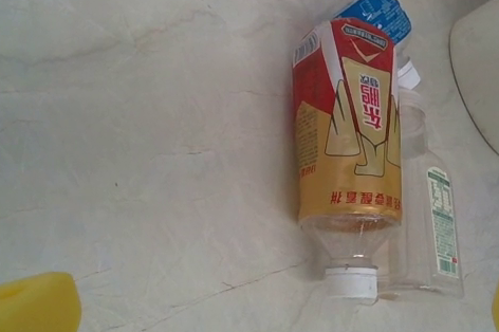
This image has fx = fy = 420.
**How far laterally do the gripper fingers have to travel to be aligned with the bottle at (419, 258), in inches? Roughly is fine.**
right: 3

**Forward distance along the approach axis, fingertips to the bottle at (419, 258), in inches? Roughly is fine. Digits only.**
5

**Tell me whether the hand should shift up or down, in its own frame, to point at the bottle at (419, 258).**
down

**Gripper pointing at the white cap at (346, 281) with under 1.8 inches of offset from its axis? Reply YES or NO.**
NO

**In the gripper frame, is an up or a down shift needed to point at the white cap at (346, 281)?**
down

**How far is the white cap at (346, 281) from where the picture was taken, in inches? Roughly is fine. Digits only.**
9

